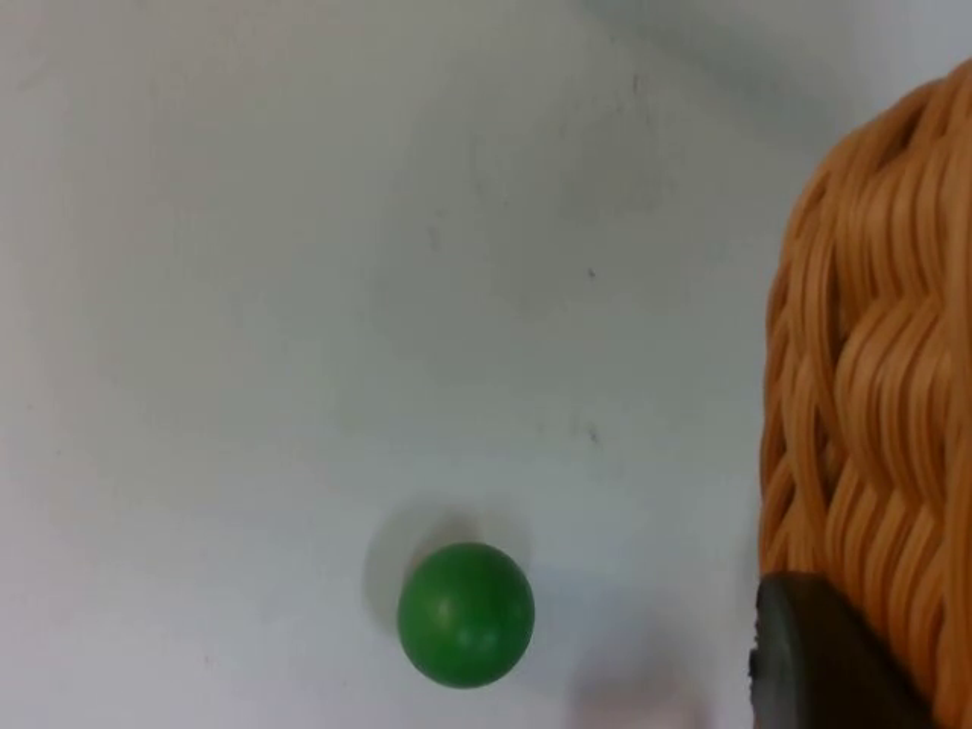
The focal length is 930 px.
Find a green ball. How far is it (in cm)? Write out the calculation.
Location: (467, 599)
Opposite edges: (466, 544), (466, 687)
Span in the image = 687 - 544 = 143 px
True span ≈ 4.2 cm
Distance = focal length * true span / span in the image = 930 * 4.2 / 143 = 27.3 cm
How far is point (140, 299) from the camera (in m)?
0.258
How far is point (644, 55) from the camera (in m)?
0.344
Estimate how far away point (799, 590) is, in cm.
13.3
